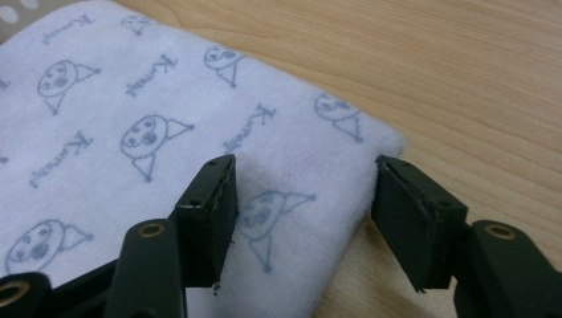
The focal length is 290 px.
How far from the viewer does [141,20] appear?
151mm

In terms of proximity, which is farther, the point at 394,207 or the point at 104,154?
the point at 104,154

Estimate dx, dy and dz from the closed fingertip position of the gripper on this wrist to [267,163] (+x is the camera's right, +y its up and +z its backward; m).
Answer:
(-0.014, 0.005, 0.012)

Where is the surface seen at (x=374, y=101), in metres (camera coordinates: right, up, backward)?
(0.046, 0.028, -0.140)

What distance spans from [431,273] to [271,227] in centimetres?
4.4

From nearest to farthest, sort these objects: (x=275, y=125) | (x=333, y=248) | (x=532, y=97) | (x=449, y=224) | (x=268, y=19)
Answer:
(x=449, y=224), (x=333, y=248), (x=275, y=125), (x=532, y=97), (x=268, y=19)

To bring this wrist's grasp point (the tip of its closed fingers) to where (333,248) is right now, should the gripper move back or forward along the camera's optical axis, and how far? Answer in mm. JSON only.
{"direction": "back", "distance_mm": 27}

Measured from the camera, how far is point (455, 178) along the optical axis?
0.118 metres

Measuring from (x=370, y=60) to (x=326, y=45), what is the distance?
0.086 feet

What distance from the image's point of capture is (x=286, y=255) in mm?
85

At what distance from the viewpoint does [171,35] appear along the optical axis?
0.461 feet

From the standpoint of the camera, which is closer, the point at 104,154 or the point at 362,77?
the point at 104,154

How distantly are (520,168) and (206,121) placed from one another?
129mm

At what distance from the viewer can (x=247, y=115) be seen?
4.45 inches

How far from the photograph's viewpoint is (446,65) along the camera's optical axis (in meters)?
0.145

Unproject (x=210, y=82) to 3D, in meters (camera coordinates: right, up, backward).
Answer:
(-0.030, 0.033, -0.124)

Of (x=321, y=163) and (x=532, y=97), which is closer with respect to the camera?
(x=321, y=163)

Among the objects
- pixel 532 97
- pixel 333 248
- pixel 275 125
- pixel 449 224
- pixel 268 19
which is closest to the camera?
pixel 449 224

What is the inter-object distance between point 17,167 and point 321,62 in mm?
144

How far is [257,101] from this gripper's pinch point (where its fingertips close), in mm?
35

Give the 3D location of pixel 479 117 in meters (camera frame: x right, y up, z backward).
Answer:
(0.090, 0.019, -0.130)

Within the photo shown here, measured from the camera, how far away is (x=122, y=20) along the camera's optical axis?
150 mm

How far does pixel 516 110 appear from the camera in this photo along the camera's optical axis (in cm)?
12.9

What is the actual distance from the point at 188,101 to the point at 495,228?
4.33 inches

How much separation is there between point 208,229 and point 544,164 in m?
0.134

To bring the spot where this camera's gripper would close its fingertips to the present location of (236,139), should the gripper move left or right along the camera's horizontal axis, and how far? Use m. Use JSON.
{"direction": "left", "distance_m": 0.025}

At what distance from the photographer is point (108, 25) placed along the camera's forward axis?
0.480 feet
